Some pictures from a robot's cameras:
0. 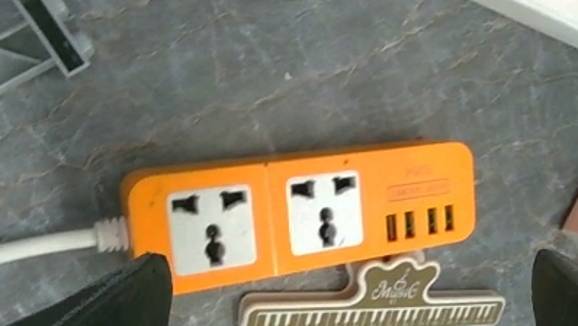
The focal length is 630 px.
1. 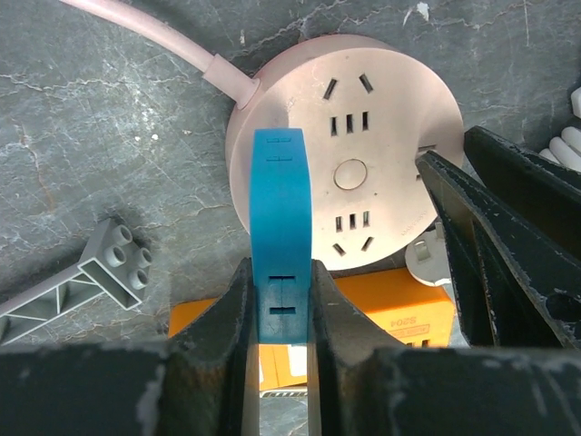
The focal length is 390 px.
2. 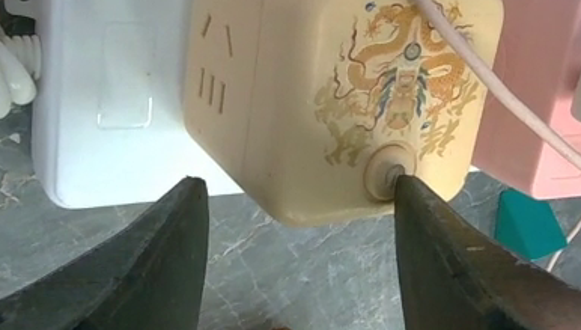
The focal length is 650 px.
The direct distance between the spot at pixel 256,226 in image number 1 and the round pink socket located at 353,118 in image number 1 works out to 0.071 m.
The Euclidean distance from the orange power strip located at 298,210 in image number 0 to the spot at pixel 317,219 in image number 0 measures 0.010 m.
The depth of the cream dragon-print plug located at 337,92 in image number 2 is 0.129 m.
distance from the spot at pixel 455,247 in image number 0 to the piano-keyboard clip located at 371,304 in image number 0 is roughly 0.063 m
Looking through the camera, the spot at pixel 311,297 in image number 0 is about 0.300 m away.
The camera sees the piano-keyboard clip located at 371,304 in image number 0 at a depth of 0.305 m.
